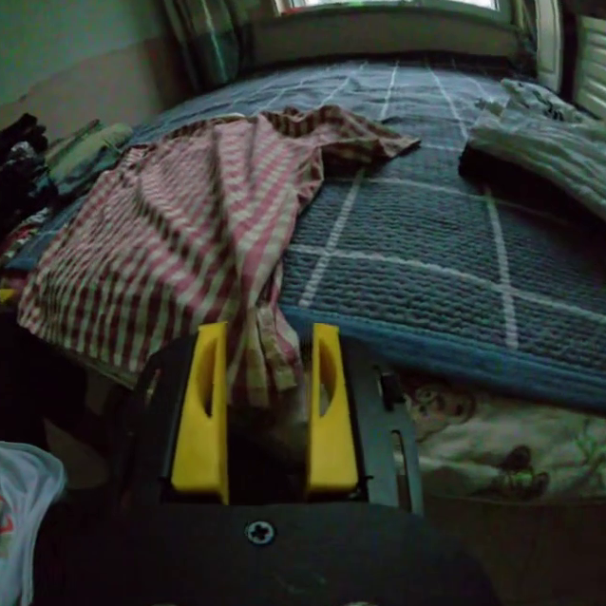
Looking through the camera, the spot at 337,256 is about 13.9 in away.
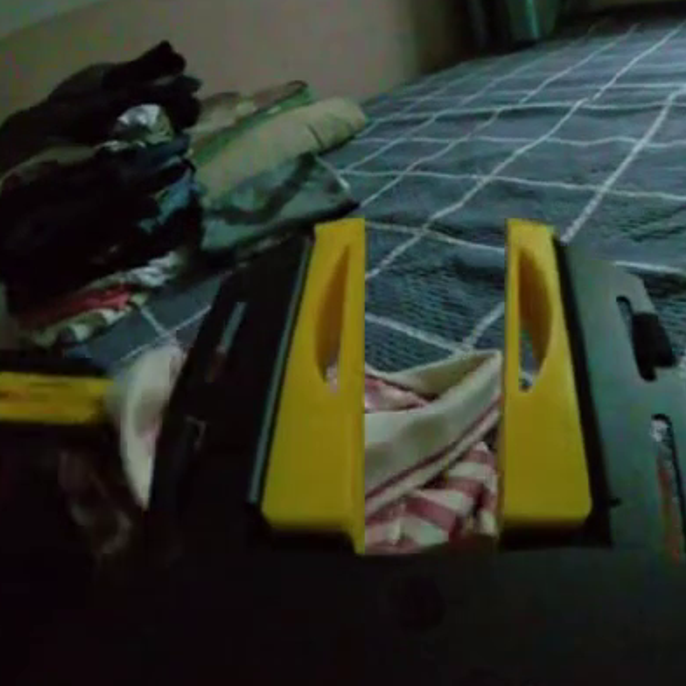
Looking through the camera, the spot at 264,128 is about 52.4 in away.
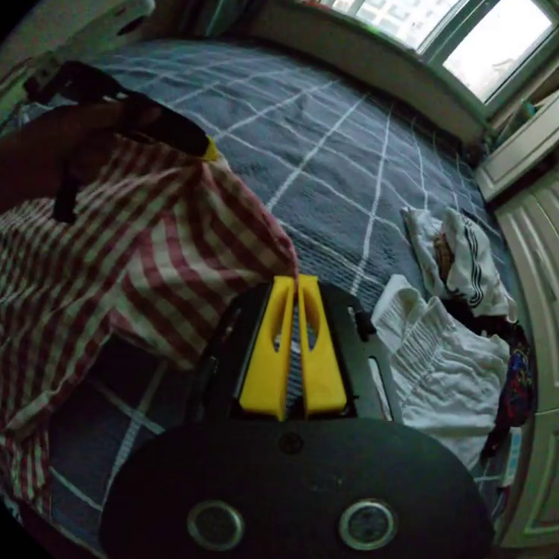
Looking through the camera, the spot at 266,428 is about 1.9 in away.
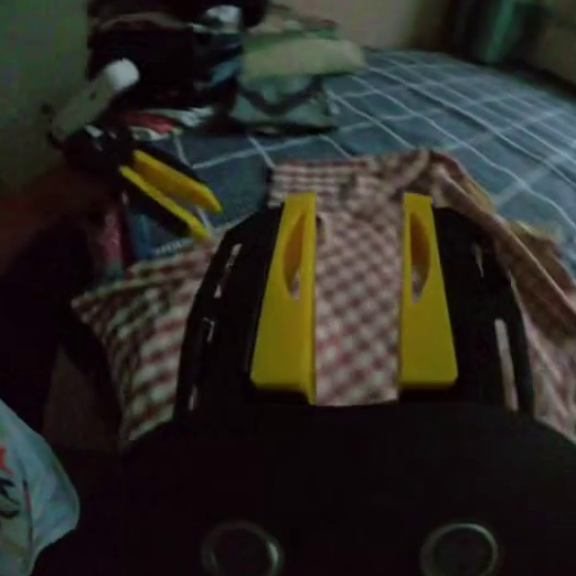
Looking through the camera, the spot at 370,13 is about 51.5 in away.
